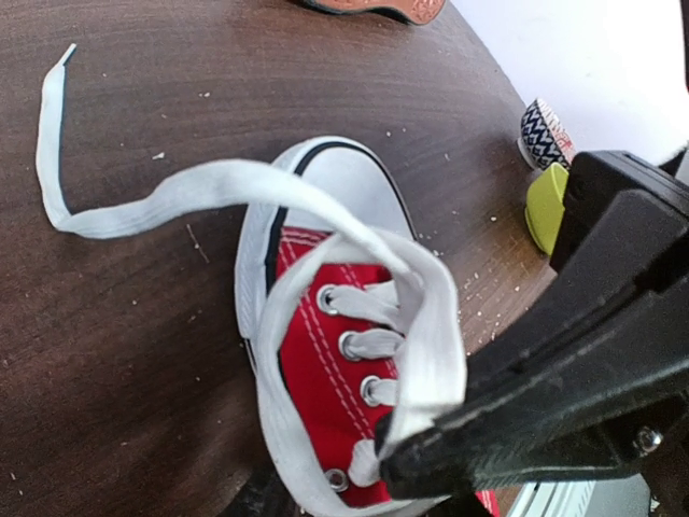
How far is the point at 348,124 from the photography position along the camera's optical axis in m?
0.221

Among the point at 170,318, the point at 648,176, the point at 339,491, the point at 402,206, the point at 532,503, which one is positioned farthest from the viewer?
the point at 532,503

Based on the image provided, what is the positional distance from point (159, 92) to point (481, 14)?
70.1 cm

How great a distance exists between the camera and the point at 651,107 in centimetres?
44.1

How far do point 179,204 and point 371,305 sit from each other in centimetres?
7.0

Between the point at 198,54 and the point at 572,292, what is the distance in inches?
8.17

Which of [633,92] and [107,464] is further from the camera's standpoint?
[633,92]

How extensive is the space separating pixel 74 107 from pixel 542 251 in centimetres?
40.6

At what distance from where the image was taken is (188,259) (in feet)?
0.439

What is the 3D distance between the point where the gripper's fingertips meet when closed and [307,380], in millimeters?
28

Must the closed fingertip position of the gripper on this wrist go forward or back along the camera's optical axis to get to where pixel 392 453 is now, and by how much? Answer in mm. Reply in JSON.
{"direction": "back", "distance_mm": 41}

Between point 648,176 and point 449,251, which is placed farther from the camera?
point 449,251

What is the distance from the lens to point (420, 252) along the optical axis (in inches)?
2.87

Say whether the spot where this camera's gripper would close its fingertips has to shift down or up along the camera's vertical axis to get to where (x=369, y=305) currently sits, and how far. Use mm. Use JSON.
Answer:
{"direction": "up", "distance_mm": 41}

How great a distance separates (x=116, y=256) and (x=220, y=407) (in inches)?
2.70

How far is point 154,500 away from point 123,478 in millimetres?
13

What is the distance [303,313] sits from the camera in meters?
0.113

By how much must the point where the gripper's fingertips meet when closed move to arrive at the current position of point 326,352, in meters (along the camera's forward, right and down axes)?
(0.017, -0.009, -0.027)

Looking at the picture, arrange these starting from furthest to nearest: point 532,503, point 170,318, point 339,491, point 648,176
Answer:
point 532,503 > point 170,318 > point 339,491 > point 648,176

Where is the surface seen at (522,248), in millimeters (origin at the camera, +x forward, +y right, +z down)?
(323, 162, -20)

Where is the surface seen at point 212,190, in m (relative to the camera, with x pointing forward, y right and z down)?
(0.068, -0.028, -0.016)

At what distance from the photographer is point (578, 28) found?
18.55 inches

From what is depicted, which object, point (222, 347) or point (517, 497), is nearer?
point (222, 347)

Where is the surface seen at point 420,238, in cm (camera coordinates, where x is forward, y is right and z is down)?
(22.6, 4.2, -1.9)

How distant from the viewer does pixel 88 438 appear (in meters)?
0.090

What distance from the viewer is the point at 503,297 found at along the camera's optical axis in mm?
269

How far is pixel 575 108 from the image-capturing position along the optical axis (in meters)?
0.539
